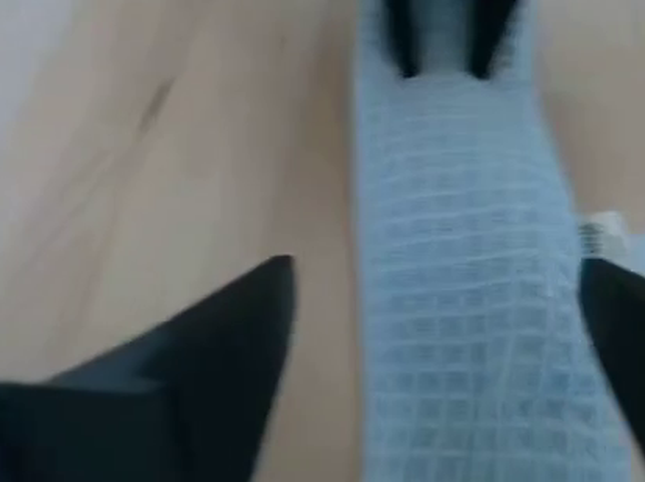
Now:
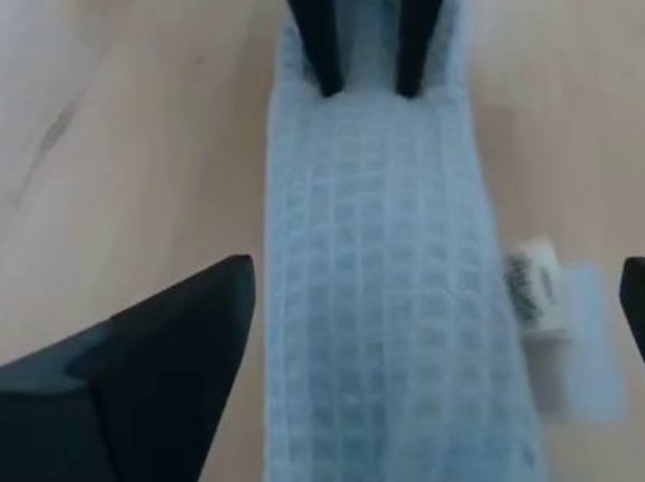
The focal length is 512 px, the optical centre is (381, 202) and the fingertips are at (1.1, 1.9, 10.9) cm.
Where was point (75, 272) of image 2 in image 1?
[181, 244]
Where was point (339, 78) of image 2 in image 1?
[417, 60]
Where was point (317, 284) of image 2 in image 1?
[416, 255]
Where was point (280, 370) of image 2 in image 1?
[382, 342]
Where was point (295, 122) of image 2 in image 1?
[378, 101]
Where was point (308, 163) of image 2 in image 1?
[393, 139]
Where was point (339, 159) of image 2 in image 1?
[422, 136]
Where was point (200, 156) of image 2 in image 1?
[288, 136]
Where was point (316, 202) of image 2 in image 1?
[402, 175]
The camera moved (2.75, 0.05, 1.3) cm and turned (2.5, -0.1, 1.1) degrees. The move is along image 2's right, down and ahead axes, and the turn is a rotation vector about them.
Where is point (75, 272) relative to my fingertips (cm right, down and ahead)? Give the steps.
Same point in image 1: (181, 244)
Lens distortion: small
Corrected for the turn = (181, 244) rotated by (-2.5, 0.1, -1.1) degrees = (182, 270)
Parallax in x = 182 - 75 = 107 px
Pixels from centre = 182 - 381 = -199 px
Depth = (focal length × move right - pixels from centre × move ahead) / parallax = (512 × 2.75 - (-199) × 1.3) / 107 = (1408 - (-258.7)) / 107 = 1666.7 / 107 = 15.6 cm
Right of the camera = (x - centre x) × depth / focal length = (75 - 381) × 15.6 / 512 = -9.3 cm
Down from the camera = (y - centre y) × depth / focal length = (272 - 202) × 15.6 / 512 = 2.1 cm
Offset = (right, down, depth) - fingertips = (-9.3, 2.1, 15.6) - (1.1, 1.9, 10.9) = (-10.4, 0.2, 4.7) cm
Between the fingers? no
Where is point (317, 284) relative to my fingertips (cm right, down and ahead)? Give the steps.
Same point in image 1: (416, 255)
Lens distortion: small
Corrected for the turn = (416, 255) rotated by (-2.5, 0.1, -1.1) degrees = (418, 277)
Parallax in x = 418 - 317 = 101 px
Pixels from centre = 418 - 381 = 37 px
Depth = (focal length × move right - pixels from centre × move ahead) / parallax = (512 × 2.75 - 37 × 1.3) / 101 = (1408 - 48.1) / 101 = 1359.9 / 101 = 13.5 cm
Right of the camera = (x - centre x) × depth / focal length = (317 - 381) × 13.5 / 512 = -1.7 cm
Down from the camera = (y - centre y) × depth / focal length = (284 - 202) × 13.5 / 512 = 2.2 cm
Offset = (right, down, depth) - fingertips = (-1.7, 2.2, 13.5) - (1.1, 1.9, 10.9) = (-2.8, 0.3, 2.6) cm
Between the fingers? no
